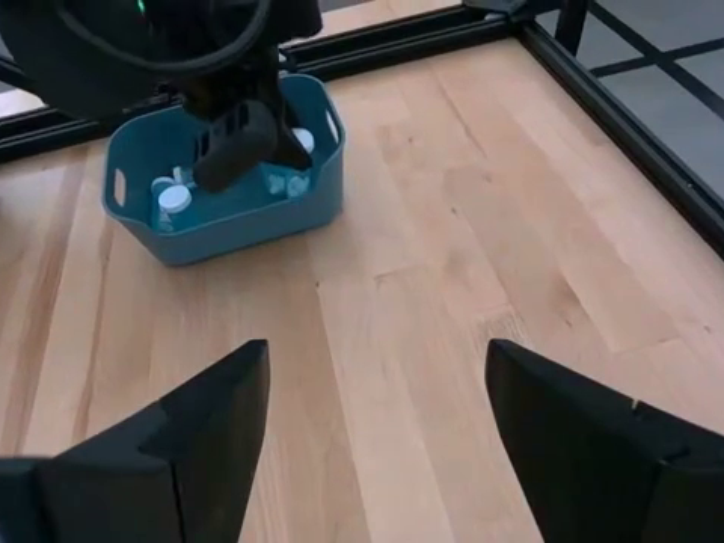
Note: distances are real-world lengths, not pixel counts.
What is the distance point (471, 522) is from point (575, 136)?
36.6 centimetres

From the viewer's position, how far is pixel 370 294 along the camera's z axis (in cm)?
39.0

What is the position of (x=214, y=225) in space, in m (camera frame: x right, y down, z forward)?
(-0.121, -0.038, 0.393)

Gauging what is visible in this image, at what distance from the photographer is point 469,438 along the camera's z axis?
0.31 meters

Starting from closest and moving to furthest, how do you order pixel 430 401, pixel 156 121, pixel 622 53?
1. pixel 430 401
2. pixel 156 121
3. pixel 622 53

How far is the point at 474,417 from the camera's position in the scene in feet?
1.05

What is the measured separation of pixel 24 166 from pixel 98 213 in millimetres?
164

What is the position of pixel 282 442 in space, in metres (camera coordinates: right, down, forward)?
(-0.053, 0.115, 0.322)

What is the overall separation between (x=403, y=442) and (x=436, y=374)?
5.3 centimetres

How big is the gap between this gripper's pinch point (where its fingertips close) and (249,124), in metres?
0.20

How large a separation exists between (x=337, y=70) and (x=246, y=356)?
1.837 ft

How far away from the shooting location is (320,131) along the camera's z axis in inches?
18.76

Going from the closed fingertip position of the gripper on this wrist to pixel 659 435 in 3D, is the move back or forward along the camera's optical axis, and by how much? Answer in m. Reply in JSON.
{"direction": "back", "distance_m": 0.044}

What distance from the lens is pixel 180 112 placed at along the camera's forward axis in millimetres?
447

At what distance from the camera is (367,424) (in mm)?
325

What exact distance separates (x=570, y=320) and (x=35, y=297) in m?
0.46

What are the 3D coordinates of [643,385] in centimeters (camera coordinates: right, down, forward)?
(18.0, 7.3, 32.4)

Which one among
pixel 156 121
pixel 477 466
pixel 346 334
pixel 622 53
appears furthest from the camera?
pixel 622 53

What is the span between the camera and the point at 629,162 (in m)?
0.45

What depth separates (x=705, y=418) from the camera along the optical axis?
30.7cm

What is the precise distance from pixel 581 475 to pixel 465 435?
253 millimetres

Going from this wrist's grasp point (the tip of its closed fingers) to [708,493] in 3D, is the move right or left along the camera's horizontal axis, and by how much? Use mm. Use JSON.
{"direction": "right", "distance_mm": 33}

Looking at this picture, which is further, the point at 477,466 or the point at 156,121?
the point at 156,121

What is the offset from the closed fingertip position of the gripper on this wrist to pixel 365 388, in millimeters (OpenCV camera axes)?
(-1, 63, 231)

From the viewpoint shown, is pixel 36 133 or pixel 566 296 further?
pixel 36 133

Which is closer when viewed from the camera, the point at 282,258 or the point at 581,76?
the point at 282,258

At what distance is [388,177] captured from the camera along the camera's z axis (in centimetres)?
47.4
